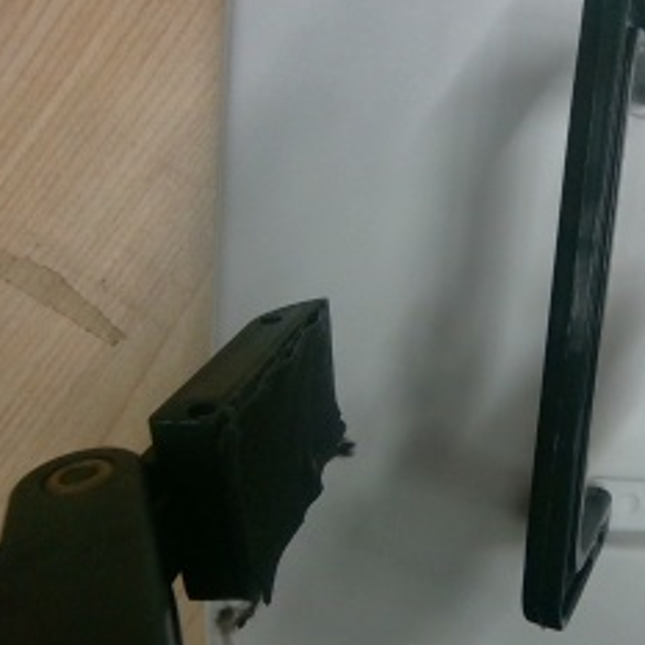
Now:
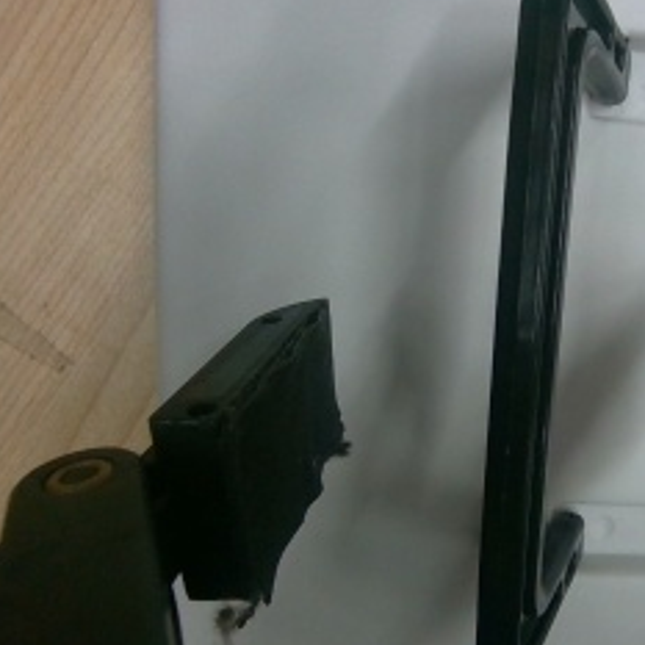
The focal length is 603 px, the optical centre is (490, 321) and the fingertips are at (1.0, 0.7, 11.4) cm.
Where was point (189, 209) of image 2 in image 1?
[246, 196]
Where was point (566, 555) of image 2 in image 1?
[595, 527]
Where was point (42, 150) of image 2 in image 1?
[109, 136]
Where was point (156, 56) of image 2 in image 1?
[226, 53]
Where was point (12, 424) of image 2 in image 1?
[65, 395]
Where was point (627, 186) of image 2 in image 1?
out of view
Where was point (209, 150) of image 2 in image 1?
[267, 138]
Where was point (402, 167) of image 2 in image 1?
[448, 158]
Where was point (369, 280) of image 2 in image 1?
[413, 264]
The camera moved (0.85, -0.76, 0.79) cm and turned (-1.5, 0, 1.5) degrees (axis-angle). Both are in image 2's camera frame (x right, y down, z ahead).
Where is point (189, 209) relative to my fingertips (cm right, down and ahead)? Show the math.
Match in image 1: (246, 196)
Lens distortion: small
Corrected for the turn = (246, 196) rotated by (1.5, 0, -1.5) degrees = (241, 186)
Disparity in x = 241 − 189 = 52 px
Pixels from centre = 241 − 490 = -249 px
Depth = (focal length × move right − pixels from centre × move ahead) / disparity = (603 × 0.85 − (-249) × 0.79) / 52 = (512.55 − (-196.71)) / 52 = 709.26 / 52 = 13.6 cm
Right of the camera = (x − centre x) × depth / focal length = (189 − 490) × 13.6 / 603 = -6.8 cm
Down from the camera = (y − centre y) × depth / focal length = (209 − 321) × 13.6 / 603 = -2.5 cm
From the fingertips = (right, down, depth) − fingertips = (-6.8, -2.5, 13.6) − (1.0, 0.7, 11.4) = (-7.8, -3.2, 2.2) cm
Between the fingers? no
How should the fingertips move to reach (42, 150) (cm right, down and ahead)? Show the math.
Match in image 1: (109, 136)
Lens distortion: small
Corrected for the turn = (109, 136) rotated by (1.5, 0, -1.5) degrees = (101, 129)
Disparity in x = 101 − 42 = 59 px
Pixels from centre = 101 − 490 = -389 px
Depth = (focal length × move right − pixels from centre × move ahead) / disparity = (603 × 0.85 − (-389) × 0.79) / 59 = (512.55 − (-307.31)) / 59 = 819.86 / 59 = 13.9 cm
Right of the camera = (x − centre x) × depth / focal length = (42 − 490) × 13.9 / 603 = -10.3 cm
Down from the camera = (y − centre y) × depth / focal length = (150 − 321) × 13.9 / 603 = -3.9 cm
From the fingertips = (right, down, depth) − fingertips = (-10.3, -3.9, 13.9) − (1.0, 0.7, 11.4) = (-11.3, -4.6, 2.5) cm
Between the fingers? no
